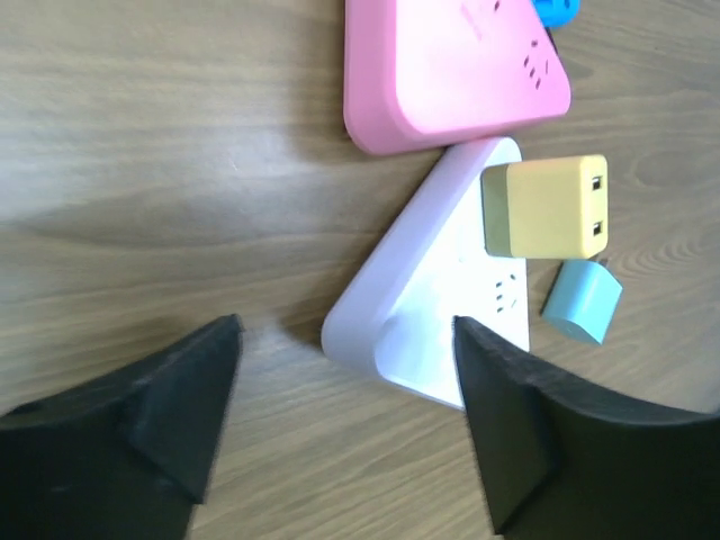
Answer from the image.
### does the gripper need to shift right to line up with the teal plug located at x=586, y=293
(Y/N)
Y

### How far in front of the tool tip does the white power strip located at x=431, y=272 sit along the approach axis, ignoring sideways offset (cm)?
~3.1 cm

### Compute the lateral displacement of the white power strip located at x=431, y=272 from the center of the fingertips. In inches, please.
1.3 in right

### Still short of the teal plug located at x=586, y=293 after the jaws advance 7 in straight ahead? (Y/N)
N

